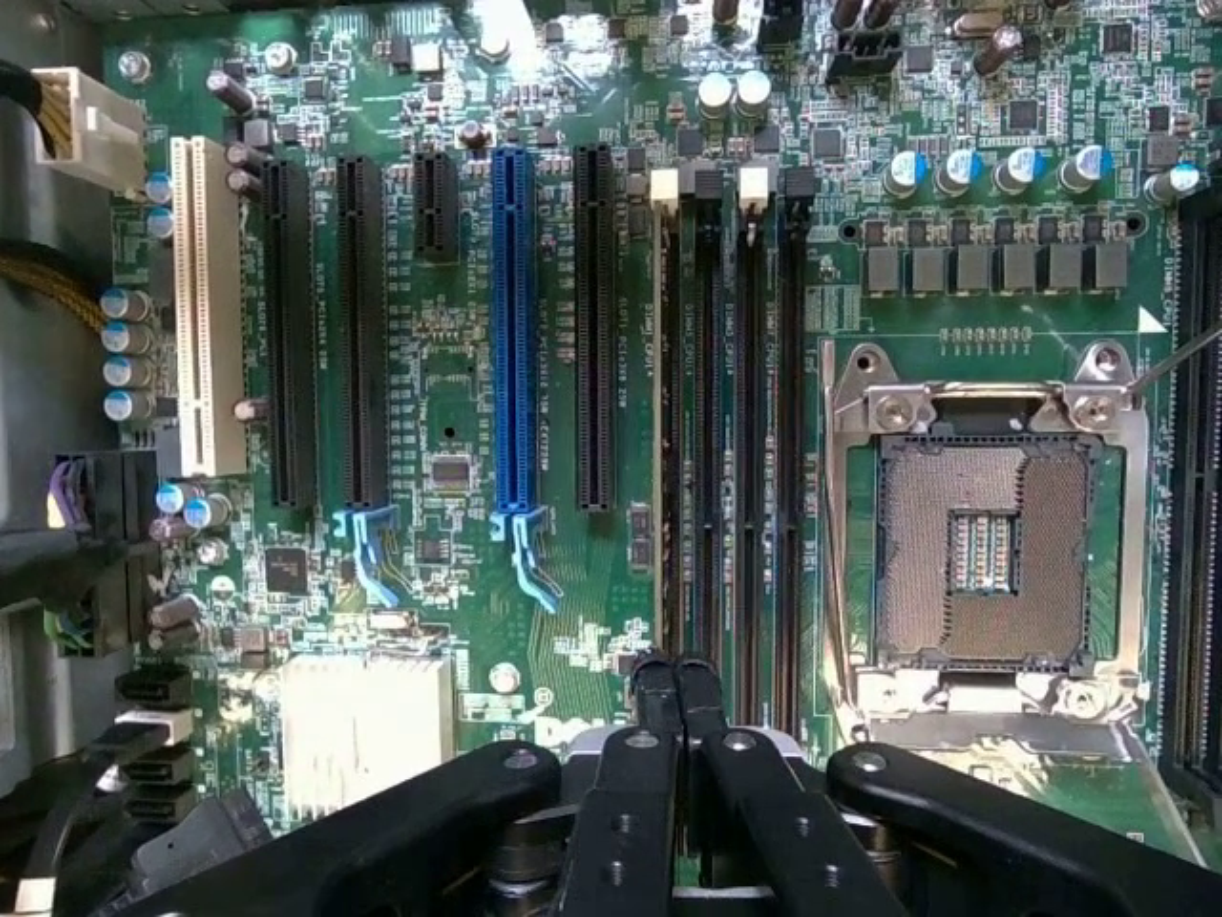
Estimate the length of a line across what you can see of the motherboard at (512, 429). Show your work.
True size ≈ 27.5 cm
Edge pixels: (123, 429), (1184, 429)
Size in pixels = 1184 − 123 = 1061 px
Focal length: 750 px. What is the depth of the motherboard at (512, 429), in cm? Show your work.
Distance = focal length × true size / size in pixels = 750 × 27.5 / 1061 = 19.4 cm
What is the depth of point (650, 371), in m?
0.191
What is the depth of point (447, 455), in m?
0.200
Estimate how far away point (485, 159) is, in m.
0.194
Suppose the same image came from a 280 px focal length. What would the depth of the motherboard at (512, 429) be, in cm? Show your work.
Distance = focal length × true size / size in pixels = 280 × 27.5 / 1061 = 7.3 cm
